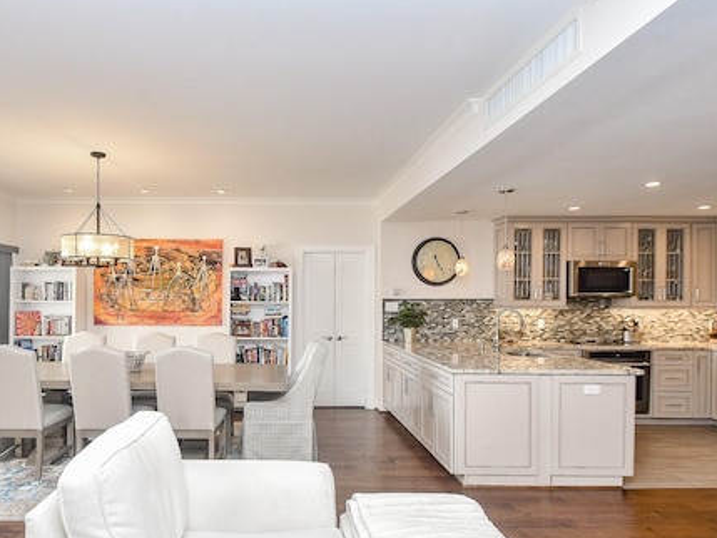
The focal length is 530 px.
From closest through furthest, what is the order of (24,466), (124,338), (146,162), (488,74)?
1. (488,74)
2. (24,466)
3. (146,162)
4. (124,338)

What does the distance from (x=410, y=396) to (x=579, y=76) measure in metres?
3.48

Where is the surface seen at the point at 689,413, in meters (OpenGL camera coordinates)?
(3.49, -1.56, -6.00)

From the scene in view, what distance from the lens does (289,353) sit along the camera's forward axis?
607 cm

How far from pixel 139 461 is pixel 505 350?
184 inches

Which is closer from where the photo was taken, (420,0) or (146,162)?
(420,0)

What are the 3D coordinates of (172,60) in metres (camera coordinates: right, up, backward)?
(-0.93, 1.04, -2.65)

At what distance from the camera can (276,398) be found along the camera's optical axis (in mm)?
4221

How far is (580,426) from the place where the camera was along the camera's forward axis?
396cm

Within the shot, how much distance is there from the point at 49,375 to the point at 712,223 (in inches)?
271

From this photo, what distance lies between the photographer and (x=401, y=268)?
645cm

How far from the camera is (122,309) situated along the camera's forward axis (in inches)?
239

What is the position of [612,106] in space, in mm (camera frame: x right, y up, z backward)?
(1173, 755, -2683)

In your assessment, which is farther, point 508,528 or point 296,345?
point 296,345

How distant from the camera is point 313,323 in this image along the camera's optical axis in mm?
6461

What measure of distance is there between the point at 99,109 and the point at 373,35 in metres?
1.86

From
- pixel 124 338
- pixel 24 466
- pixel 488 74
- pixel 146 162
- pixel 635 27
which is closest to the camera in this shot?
pixel 635 27

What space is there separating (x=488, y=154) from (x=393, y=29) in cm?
127

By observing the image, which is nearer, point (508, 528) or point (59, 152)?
point (508, 528)

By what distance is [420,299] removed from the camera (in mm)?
6466

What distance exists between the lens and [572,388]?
13.0 ft

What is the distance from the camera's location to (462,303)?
6.52 meters

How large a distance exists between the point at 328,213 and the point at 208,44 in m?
4.05
